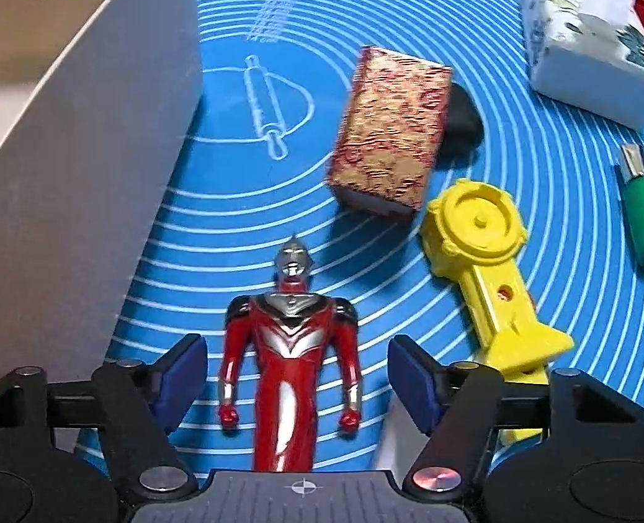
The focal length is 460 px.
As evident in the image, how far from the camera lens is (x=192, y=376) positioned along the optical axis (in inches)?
4.73

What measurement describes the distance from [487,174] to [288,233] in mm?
112

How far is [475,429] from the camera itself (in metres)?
0.073

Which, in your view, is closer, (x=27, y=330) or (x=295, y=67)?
(x=27, y=330)

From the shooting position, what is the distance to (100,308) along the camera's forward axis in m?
0.152

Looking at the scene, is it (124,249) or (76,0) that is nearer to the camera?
(124,249)

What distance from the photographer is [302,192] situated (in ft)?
0.728

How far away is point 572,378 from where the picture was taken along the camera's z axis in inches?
3.36

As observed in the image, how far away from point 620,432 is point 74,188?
0.141 metres

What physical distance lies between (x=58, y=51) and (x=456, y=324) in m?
0.282

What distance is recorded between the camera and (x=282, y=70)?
265mm

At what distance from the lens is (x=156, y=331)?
185mm

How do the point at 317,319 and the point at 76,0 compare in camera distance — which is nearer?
the point at 317,319

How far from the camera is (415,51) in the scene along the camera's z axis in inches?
11.11

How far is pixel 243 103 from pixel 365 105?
108 millimetres

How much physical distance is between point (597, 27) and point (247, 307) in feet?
0.828

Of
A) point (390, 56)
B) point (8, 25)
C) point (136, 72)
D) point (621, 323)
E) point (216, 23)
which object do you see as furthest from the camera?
point (216, 23)

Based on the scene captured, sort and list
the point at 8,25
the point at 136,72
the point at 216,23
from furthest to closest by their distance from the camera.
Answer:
the point at 216,23 > the point at 8,25 > the point at 136,72

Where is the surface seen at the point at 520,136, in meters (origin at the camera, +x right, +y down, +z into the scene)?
(0.118, -0.072, 0.250)

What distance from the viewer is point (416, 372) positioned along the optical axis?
111 mm

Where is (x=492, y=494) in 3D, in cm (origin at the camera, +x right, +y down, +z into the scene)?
(2.3, 3.1, 5.3)

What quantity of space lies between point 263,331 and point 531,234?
142 millimetres

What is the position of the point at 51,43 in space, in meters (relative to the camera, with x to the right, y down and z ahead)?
(-0.172, -0.138, 0.236)
